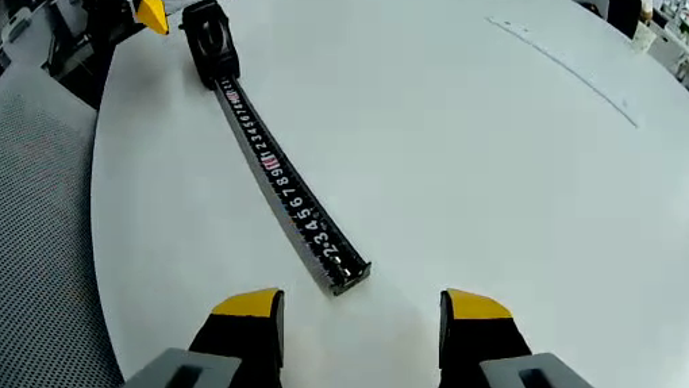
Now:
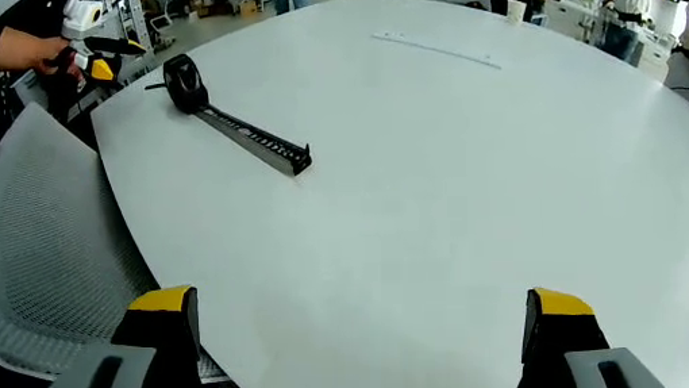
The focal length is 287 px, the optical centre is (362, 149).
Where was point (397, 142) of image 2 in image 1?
[501, 256]
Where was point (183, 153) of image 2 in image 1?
[178, 158]
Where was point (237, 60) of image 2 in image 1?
[297, 10]
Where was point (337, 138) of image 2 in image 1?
[409, 218]
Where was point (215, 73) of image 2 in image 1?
[263, 25]
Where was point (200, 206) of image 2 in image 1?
[178, 272]
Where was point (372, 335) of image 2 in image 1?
out of view
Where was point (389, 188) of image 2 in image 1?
hidden
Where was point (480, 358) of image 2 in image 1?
out of view
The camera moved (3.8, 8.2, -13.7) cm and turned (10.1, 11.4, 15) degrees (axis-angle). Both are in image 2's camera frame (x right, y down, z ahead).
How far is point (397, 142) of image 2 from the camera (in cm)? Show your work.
Match in image 1: (501, 256)
Lens distortion: too large to triangulate
Estimated depth ~ 29.9 cm
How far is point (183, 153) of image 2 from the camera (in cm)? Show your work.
Match in image 1: (178, 158)
Lens distortion: too large to triangulate
Estimated depth ~ 30.4 cm
